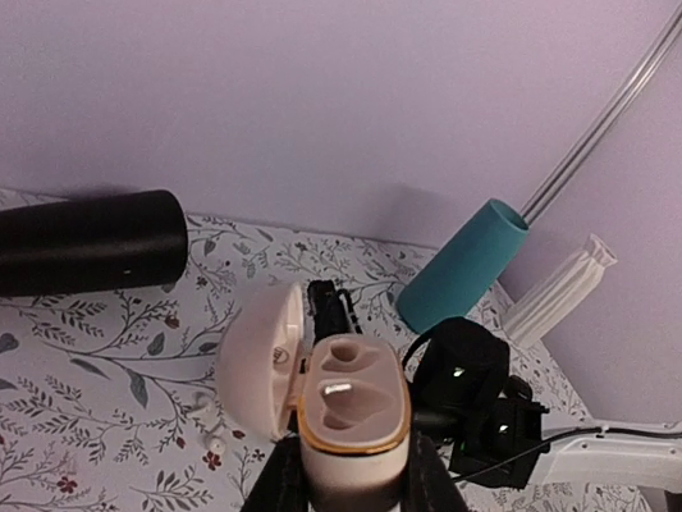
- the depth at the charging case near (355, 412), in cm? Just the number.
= 8
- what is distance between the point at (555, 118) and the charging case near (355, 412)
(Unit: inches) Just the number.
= 32
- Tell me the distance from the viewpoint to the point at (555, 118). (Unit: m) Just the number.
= 0.72
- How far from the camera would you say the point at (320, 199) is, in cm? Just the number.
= 64
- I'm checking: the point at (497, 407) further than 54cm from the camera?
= No.
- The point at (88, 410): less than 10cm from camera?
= No.
